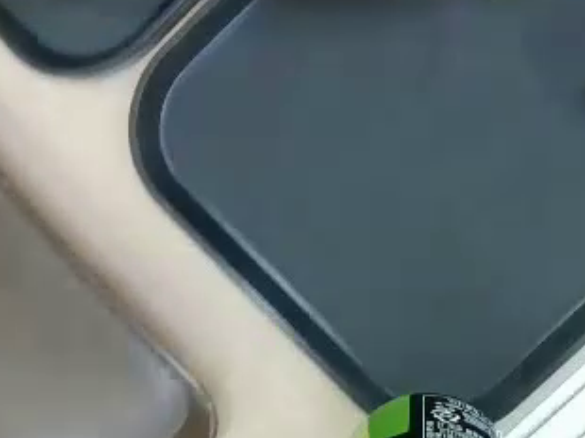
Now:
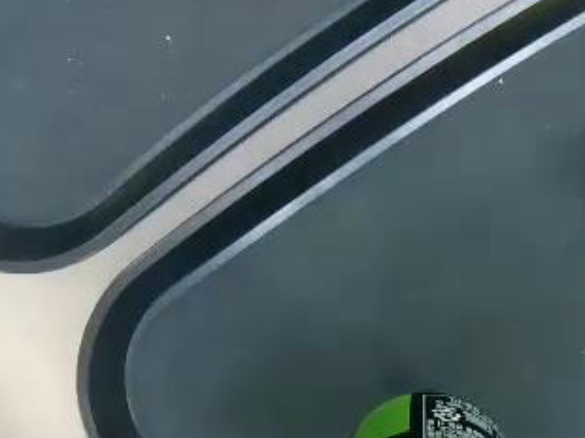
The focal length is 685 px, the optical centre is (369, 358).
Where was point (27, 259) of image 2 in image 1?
[95, 70]
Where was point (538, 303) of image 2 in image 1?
[418, 32]
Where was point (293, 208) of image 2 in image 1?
[255, 6]
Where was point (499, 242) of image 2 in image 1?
[383, 1]
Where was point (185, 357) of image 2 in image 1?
[199, 109]
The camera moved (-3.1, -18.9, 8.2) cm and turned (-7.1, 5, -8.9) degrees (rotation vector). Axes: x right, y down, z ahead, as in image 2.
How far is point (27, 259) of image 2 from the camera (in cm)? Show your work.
In image 1: (95, 70)
Lens distortion: too large to triangulate
Depth ≈ 21.7 cm
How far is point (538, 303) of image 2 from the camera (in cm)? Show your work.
In image 1: (418, 32)
Lens distortion: too large to triangulate
Depth ≈ 22.9 cm
